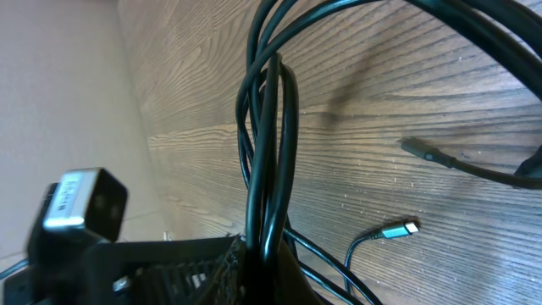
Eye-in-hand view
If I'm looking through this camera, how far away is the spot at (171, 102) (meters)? About 0.571 meters.
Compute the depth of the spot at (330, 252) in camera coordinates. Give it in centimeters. Around 28.4 centimeters.
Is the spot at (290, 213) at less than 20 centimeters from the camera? nope
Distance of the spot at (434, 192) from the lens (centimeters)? 18.8 centimeters from the camera.
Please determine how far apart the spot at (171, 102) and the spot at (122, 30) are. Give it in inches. About 15.4 inches.
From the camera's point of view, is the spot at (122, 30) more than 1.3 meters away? nope
